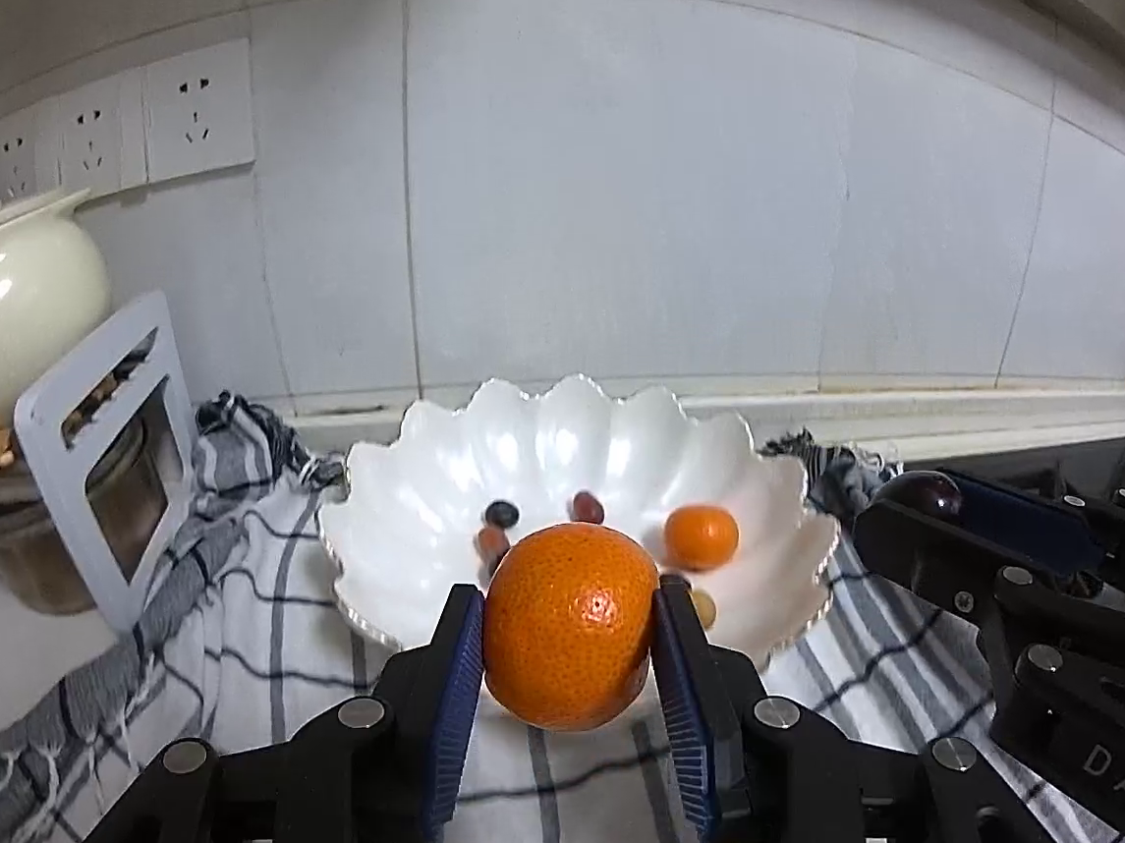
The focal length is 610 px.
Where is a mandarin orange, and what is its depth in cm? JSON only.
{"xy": [572, 624], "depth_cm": 10.8}
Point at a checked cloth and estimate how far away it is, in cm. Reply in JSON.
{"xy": [575, 840], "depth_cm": 22.2}
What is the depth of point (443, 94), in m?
0.341
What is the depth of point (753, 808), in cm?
6.5
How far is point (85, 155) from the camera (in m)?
0.296
